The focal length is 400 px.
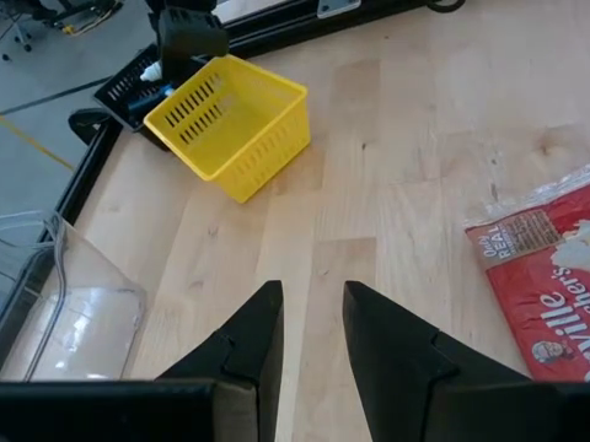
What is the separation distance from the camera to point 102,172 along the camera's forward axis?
491 mm

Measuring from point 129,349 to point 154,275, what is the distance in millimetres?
67

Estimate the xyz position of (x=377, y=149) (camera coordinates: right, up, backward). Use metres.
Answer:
(0.070, 0.061, -0.342)

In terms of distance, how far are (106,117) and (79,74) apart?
3.22m

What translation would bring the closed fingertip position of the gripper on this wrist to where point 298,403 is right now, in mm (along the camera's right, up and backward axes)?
(-2, -93, -136)

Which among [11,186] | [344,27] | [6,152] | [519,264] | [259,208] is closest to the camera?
[519,264]

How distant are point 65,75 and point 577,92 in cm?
382.5

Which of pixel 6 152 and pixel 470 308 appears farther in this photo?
pixel 6 152

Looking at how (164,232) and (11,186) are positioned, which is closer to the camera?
(164,232)

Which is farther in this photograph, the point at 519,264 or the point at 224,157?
the point at 224,157

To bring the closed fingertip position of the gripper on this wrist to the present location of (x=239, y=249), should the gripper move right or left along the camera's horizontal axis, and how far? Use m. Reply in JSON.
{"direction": "left", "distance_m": 0.052}

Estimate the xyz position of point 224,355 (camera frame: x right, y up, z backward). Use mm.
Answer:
(-12, -22, -65)

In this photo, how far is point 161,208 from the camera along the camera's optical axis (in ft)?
1.33

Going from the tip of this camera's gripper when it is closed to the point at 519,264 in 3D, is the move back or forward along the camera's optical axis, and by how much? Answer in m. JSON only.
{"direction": "forward", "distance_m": 0.120}

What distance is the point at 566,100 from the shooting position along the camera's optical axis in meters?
0.30

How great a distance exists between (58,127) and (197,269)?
2977 millimetres

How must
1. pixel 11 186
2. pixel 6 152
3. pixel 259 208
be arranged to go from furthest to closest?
pixel 6 152 > pixel 11 186 > pixel 259 208

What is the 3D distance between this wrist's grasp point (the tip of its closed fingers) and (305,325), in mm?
173

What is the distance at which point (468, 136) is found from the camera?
31.4 centimetres

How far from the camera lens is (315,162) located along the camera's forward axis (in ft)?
1.18

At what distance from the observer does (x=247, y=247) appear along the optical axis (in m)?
0.33

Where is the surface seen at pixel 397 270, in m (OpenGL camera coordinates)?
(0.069, -0.034, -0.273)

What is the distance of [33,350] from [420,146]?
1.283 ft

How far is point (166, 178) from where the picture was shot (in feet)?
1.41

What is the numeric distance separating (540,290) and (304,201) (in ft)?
0.59

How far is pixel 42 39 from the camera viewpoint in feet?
13.47

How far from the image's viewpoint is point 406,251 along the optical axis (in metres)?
0.28
